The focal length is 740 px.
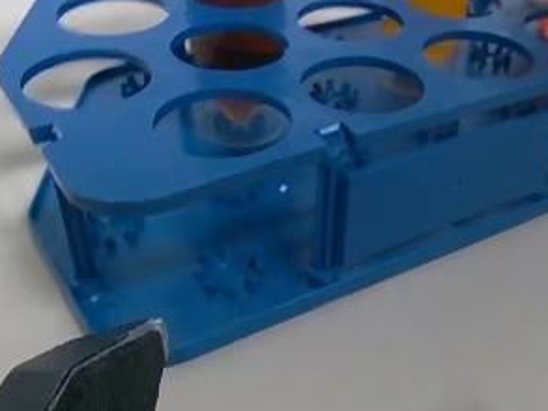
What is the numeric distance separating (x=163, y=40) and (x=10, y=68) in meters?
0.036

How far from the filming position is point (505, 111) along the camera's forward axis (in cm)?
18.0

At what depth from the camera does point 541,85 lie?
0.581 ft

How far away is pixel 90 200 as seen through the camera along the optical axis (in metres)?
0.141

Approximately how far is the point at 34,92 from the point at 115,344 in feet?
0.386

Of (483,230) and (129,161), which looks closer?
(129,161)

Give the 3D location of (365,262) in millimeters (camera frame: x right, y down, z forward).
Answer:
(23, 14, 180)

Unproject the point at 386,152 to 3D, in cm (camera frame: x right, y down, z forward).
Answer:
(2.5, -1.2, 16.3)

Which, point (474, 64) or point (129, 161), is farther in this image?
point (474, 64)

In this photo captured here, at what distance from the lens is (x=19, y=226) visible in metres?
0.202

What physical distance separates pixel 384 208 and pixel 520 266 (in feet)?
0.149

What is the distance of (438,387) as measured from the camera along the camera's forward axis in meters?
0.154

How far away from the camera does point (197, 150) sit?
0.152 m

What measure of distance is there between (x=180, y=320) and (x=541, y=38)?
12.0 cm

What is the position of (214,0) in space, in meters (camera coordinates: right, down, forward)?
(-0.015, -0.054, 0.206)

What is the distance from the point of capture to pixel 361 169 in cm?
16.1

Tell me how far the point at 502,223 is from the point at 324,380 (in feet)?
0.243

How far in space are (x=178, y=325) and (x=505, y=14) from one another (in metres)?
0.126

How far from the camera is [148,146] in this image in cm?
15.2

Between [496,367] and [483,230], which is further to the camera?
[483,230]

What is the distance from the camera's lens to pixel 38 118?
0.521 feet
